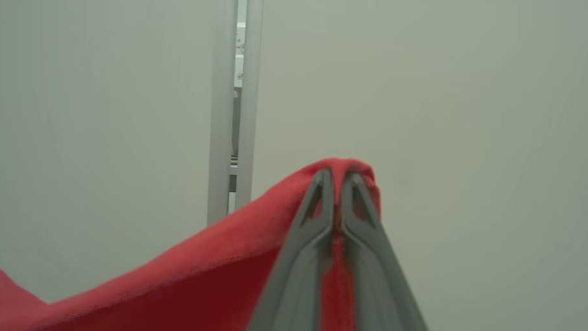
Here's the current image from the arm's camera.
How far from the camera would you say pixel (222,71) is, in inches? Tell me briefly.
The camera is separated from pixel (222,71) by 24.2 inches.
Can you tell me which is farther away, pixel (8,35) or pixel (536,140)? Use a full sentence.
As for pixel (8,35) and pixel (536,140), the farther away is pixel (8,35).
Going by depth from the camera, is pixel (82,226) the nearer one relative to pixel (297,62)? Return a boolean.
False
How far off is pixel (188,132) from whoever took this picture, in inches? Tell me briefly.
Pixel (188,132) lies at roughly 25.3 inches from the camera.
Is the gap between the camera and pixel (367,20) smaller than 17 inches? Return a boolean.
False
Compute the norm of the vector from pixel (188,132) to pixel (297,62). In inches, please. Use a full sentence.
The vector from pixel (188,132) to pixel (297,62) has a length of 10.0 inches.
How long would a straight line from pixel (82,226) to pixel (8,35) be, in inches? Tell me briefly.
The distance from pixel (82,226) to pixel (8,35) is 17.3 inches.
